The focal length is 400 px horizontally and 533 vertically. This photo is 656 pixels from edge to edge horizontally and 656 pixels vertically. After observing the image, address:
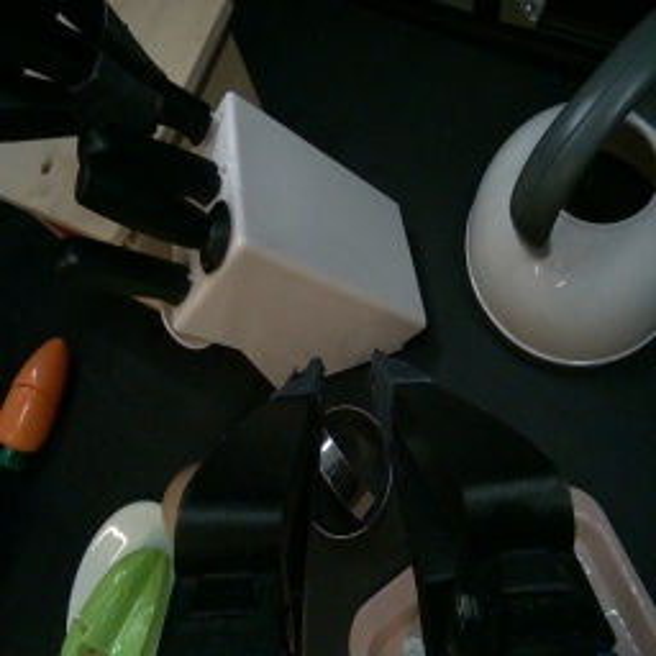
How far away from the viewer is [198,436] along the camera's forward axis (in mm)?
303

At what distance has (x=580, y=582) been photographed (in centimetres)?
6.8

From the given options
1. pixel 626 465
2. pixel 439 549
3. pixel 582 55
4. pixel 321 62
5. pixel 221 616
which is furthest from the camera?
pixel 321 62

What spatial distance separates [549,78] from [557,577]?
0.322 metres

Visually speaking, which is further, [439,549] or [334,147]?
[334,147]

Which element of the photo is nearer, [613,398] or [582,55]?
[613,398]

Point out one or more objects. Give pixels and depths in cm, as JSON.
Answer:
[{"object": "white kettle", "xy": [572, 237], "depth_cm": 21.0}]

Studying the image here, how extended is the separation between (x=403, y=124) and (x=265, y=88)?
0.154 m

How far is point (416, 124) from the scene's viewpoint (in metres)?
0.330

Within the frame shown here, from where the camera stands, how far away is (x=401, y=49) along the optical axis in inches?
14.33

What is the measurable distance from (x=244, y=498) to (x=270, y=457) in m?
0.012

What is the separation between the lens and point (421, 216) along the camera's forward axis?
301 millimetres

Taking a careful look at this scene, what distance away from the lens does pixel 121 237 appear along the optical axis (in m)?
0.236

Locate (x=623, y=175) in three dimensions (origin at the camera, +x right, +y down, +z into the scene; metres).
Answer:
(0.195, -0.076, 0.261)

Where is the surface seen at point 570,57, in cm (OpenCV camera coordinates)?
(18.5, -15.5, 30.3)

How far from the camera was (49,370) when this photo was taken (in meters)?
0.339

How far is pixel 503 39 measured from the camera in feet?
1.071

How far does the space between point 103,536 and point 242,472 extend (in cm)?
27.4
